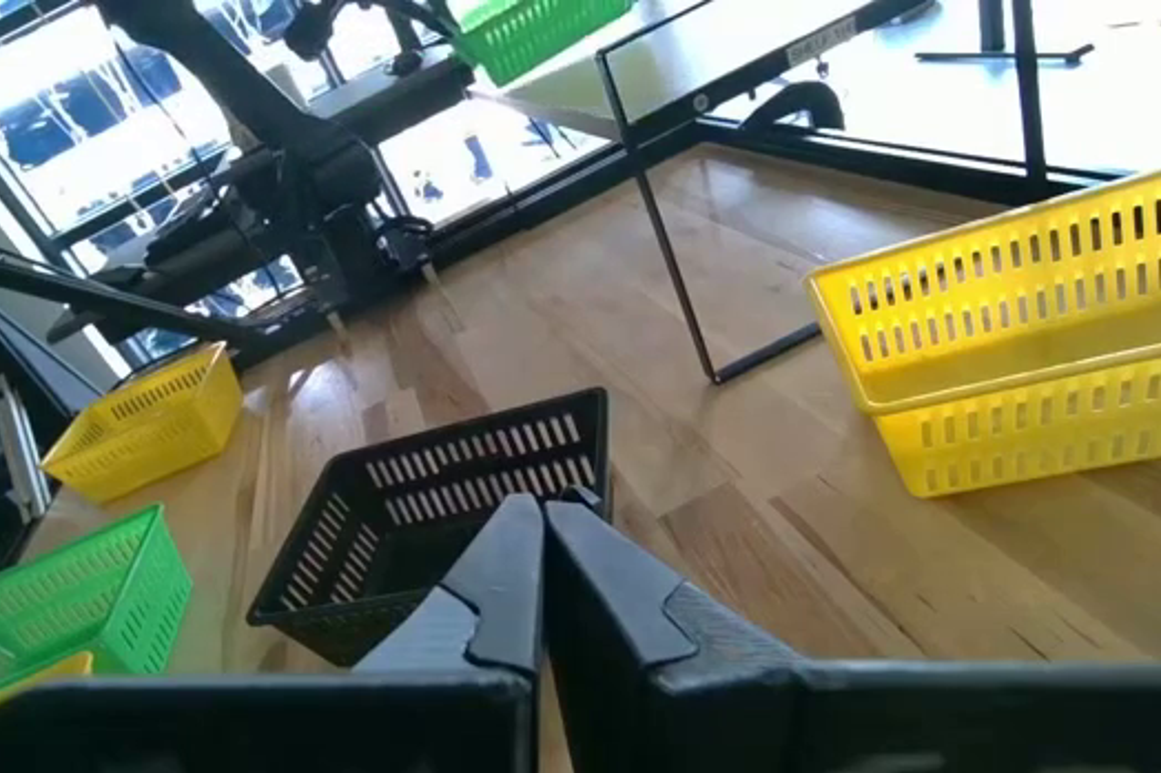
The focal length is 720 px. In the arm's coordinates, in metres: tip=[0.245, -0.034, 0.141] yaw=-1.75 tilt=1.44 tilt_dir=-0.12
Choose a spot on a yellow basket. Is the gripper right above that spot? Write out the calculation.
Yellow basket: pixel (995, 322)
Spot straight below the gripper: below the image
Offset right in the image ≈ 0.183 m
Offset up in the image ≈ 0.211 m
Image right, in the arm's axes = (cos(yaw), sin(yaw)) = (cos(-1.75), sin(-1.75)) = (-0.178, -0.984)
Image up, in the arm's axes = (-sin(yaw), cos(yaw)) = (0.984, -0.178)
Move = offset right × image right + offset up × image up = 0.183 × (-0.178, -0.984) + 0.211 × (0.984, -0.178) = (0.175, -0.218) m
Goal = tip + move = (0.245, -0.034) + (0.175, -0.218) = (0.420, -0.252) m
Length of the move = √(0.175² + (-0.218)²) = 0.280 m
Lined up (within 0.02 m)? 0.280 ≥ 0.02, so no
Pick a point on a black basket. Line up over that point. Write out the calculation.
Black basket: pixel (408, 495)
Spot straight below the gripper: below the image
Offset right in the image ≈ -0.106 m
Offset up in the image ≈ 0.224 m
Image right, in the arm's axes = (cos(yaw), sin(yaw)) = (cos(-1.75), sin(-1.75)) = (-0.178, -0.984)
Image up, in the arm's axes = (-sin(yaw), cos(yaw)) = (0.984, -0.178)
Move = offset right × image right + offset up × image up = -0.106 × (-0.178, -0.984) + 0.224 × (0.984, -0.178) = (0.239, 0.064) m
Goal = tip + move = (0.245, -0.034) + (0.239, 0.064) = (0.484, 0.030) m
Length of the move = √(0.239² + 0.064²) = 0.247 m
Lined up before moving (within 0.02 m)? 0.247 ≥ 0.02, so no
